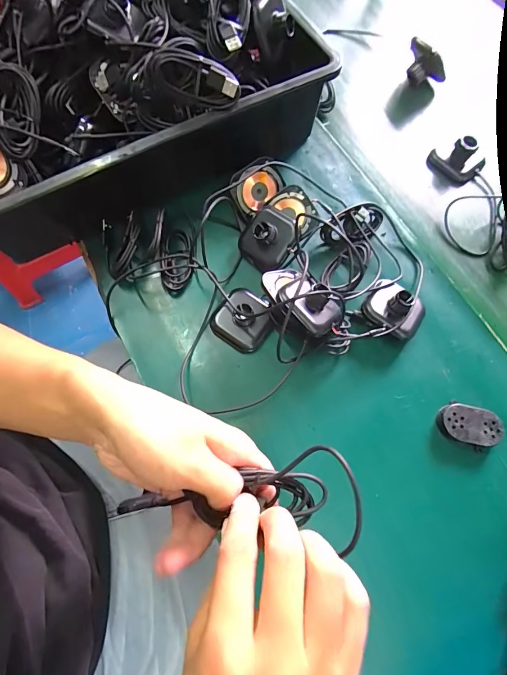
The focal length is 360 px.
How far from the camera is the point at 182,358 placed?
362mm

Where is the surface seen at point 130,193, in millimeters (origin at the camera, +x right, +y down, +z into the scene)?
(-125, -147, 362)

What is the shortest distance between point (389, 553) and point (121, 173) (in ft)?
1.392

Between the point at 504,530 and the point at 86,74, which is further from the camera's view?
the point at 86,74

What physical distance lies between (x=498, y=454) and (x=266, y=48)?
472mm

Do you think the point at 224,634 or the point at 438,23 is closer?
the point at 224,634

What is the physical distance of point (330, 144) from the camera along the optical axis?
17.54 inches

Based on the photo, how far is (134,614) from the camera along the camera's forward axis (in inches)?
15.07

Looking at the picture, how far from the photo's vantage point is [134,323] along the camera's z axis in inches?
14.94

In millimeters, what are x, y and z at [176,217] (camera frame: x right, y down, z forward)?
(-88, -138, 408)

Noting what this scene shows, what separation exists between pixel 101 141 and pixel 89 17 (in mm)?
120

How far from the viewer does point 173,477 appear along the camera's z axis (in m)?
0.190

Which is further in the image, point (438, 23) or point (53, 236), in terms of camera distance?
point (438, 23)

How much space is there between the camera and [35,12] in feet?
1.033

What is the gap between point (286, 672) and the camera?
0.462 feet

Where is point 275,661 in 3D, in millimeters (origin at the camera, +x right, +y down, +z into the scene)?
(9, 130, 143)

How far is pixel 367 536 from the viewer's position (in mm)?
316

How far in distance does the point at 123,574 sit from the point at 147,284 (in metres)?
0.323

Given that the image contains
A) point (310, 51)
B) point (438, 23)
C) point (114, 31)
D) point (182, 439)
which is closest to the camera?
point (182, 439)

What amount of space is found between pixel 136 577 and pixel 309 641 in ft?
1.060

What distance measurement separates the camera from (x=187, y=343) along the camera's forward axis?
1.206 feet

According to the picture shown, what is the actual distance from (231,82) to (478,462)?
41.6cm

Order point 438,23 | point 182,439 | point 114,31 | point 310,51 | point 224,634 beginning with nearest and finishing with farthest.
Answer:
point 224,634, point 182,439, point 114,31, point 310,51, point 438,23
